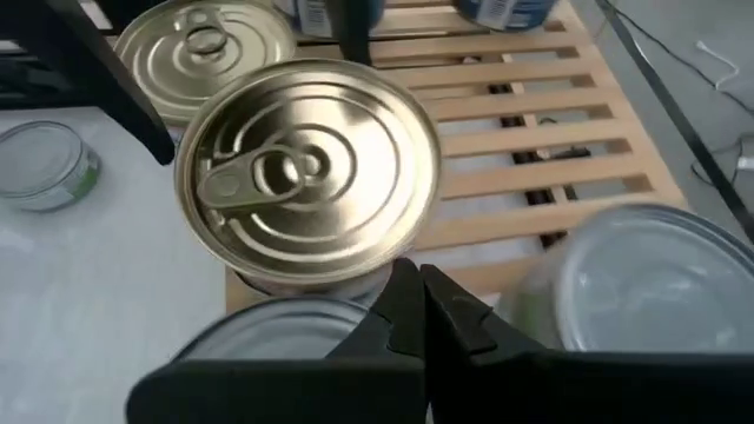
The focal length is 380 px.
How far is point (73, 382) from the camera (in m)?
0.304
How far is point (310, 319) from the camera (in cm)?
10.8
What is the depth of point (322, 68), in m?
0.131
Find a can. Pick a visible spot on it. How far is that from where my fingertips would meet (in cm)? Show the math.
Where the fingertips would meet: at (419, 278), depth ≈ 10.9 cm
Can: at (308, 159), depth ≈ 11.9 cm
Forward = object depth - fingertip depth = 11.9 - 10.9 = 1.0 cm
Right of the fingertips ≈ -3.4 cm
Down from the fingertips ≈ -3.5 cm
Distance = sqrt(forward^2 + right^2 + down^2) = sqrt(1.0^2 + (-3.4)^2 + (-3.5)^2) = 5.0 cm
